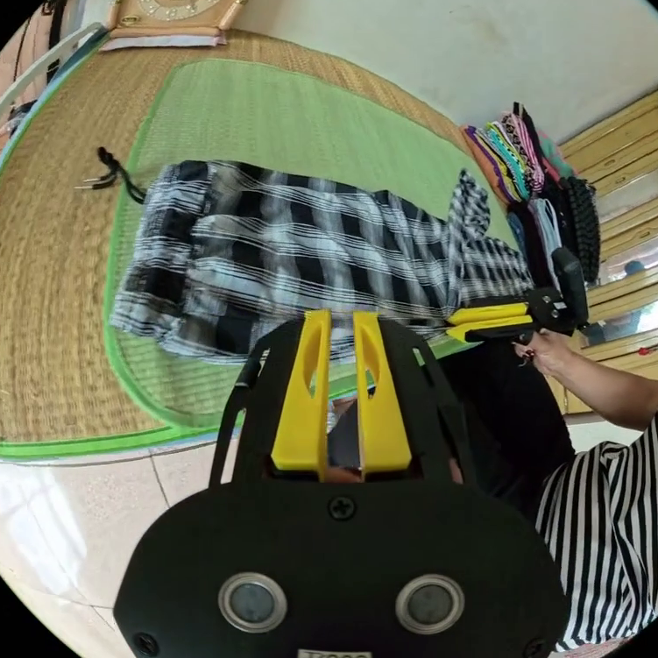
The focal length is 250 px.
(1) If you measured straight from the surface at (328, 172) to the surface at (131, 244) with a ruler, what would you get? Give it in centimetres.
Solution: 32.1
(2) Measure how much further back the surface at (262, 215) is relative to the surface at (124, 264). Give it in centimetres.
Solution: 6.6
(3) Say the depth of the surface at (307, 143). Give it in centimetres.
Solution: 36.5
(4) what depth is the surface at (328, 172) at
Give it in centimetres.
Solution: 37.0
(5) What depth does the camera see the surface at (138, 208) at? Give it in centimetres.
Solution: 22.4
(6) For this image, determine the depth of the surface at (131, 244). Give it in centimetres.
Solution: 21.6
(7) Please estimate how far the surface at (262, 215) lies from the surface at (124, 264). Give it in centimetres.
Solution: 17.2
